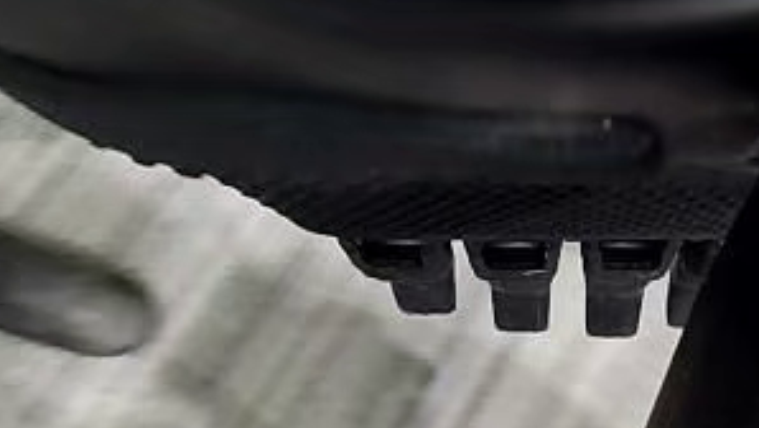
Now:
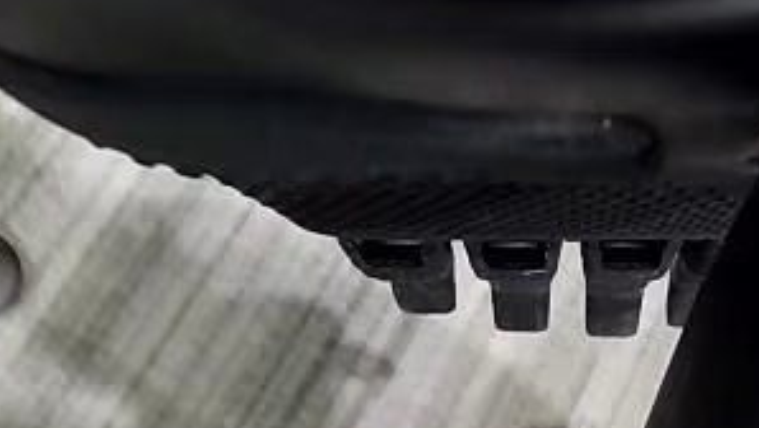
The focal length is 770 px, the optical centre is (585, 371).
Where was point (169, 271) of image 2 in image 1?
[283, 314]
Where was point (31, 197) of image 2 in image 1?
[167, 247]
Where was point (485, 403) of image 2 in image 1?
out of view
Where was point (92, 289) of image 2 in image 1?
[215, 328]
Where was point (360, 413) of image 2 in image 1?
out of view
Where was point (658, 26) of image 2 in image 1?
on the gripper
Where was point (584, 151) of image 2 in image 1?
on the gripper
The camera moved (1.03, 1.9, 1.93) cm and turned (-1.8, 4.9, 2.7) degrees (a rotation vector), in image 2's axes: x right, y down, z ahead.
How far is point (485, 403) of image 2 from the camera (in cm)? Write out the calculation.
In image 1: out of view, so can't triangulate
Depth by eye: about 62.4 cm
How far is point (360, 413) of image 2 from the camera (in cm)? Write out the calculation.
In image 1: out of view, so can't triangulate
Depth by eye: about 57.0 cm
